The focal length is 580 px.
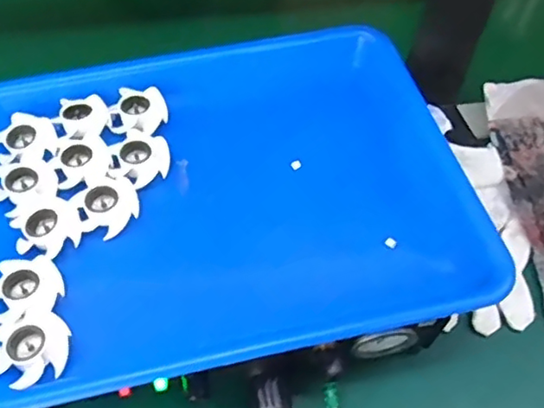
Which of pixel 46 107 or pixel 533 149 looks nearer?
pixel 46 107

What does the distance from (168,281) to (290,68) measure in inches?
7.56

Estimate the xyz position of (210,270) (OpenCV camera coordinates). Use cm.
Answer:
(-4.1, 4.5, 38.9)

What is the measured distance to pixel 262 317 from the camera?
37.5 cm

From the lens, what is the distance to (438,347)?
16.78 inches

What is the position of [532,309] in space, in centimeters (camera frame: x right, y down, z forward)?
(18.9, 7.6, 44.0)

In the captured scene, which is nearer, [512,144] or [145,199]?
[145,199]

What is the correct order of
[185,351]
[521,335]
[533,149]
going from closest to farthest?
[185,351] < [521,335] < [533,149]

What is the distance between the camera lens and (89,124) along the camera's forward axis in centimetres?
42.6

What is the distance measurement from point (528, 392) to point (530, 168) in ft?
0.611

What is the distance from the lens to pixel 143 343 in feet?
1.156

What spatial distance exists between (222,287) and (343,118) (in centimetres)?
15.4

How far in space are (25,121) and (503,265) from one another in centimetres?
34.2

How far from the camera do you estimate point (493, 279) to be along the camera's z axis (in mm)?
362

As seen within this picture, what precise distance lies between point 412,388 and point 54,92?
0.343 meters

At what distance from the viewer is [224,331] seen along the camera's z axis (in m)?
0.366

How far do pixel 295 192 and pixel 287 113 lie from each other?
0.209 ft

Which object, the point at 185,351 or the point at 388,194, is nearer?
the point at 185,351

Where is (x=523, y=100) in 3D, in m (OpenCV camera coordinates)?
(0.224, -0.093, 0.534)

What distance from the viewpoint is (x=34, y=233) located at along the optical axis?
0.375 meters

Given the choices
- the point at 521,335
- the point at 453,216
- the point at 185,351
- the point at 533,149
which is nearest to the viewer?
the point at 185,351

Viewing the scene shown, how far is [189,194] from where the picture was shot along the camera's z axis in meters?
0.416

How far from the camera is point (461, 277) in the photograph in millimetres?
368
